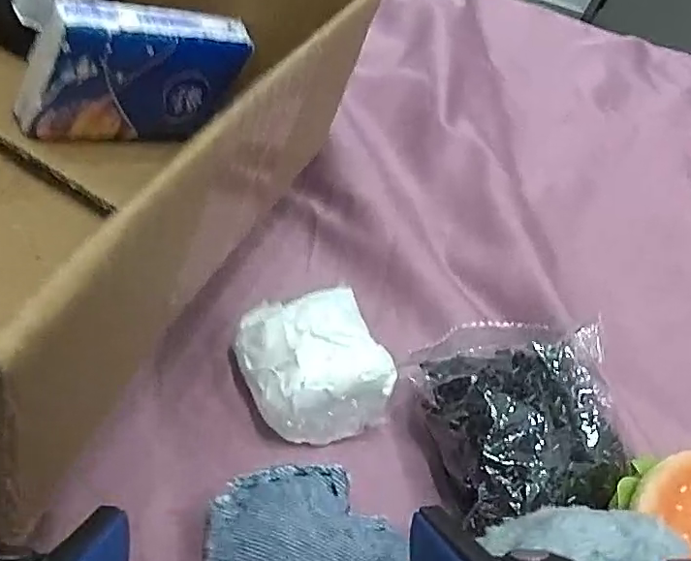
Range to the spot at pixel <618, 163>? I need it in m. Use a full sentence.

The spot at pixel <618, 163> has a depth from the camera of 0.341 m.

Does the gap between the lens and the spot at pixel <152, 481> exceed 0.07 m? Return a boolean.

true

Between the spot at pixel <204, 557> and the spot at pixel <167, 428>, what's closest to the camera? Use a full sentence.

Depth-wise, of the spot at pixel <204, 557> and the spot at pixel <167, 428>, the nearer is the spot at pixel <204, 557>.

